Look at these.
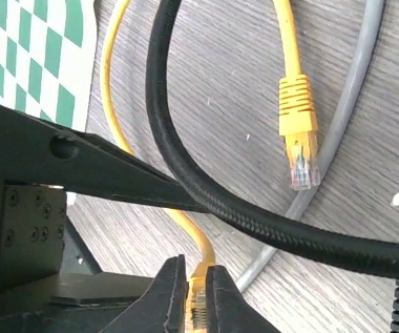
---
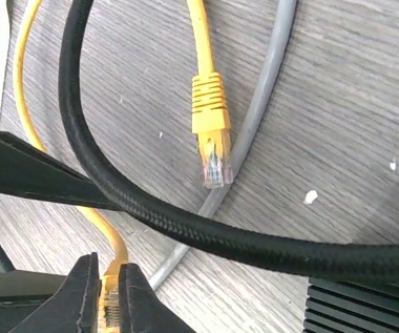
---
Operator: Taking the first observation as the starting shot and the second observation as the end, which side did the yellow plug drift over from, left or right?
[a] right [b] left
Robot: a
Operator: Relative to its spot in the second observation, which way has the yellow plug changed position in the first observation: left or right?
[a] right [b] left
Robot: a
